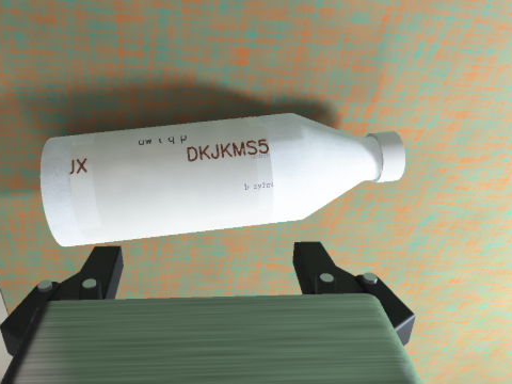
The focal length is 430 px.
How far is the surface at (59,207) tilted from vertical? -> About 64°
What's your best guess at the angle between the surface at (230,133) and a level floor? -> About 83°
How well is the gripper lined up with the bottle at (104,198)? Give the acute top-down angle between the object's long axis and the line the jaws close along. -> About 3°
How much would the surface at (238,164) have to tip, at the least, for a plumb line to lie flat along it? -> About 42°
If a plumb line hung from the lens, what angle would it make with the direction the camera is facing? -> About 43°
